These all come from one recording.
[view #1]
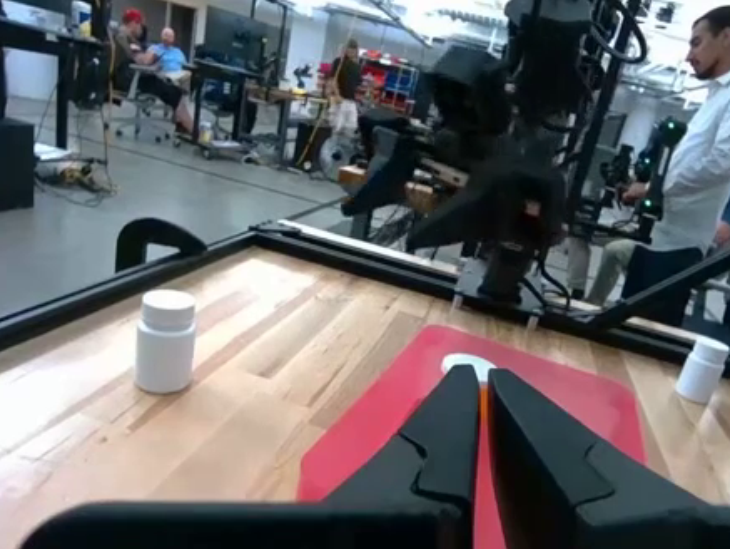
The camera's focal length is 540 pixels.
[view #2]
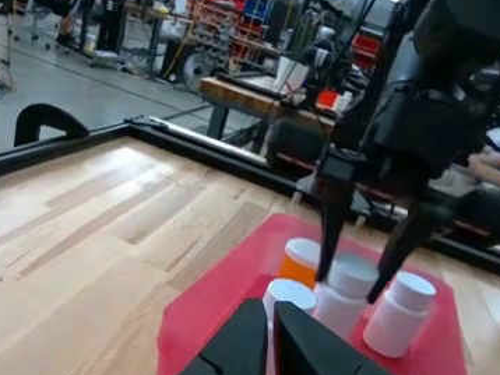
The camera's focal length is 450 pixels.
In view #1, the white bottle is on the left.
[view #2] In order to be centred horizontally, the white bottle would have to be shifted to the left.
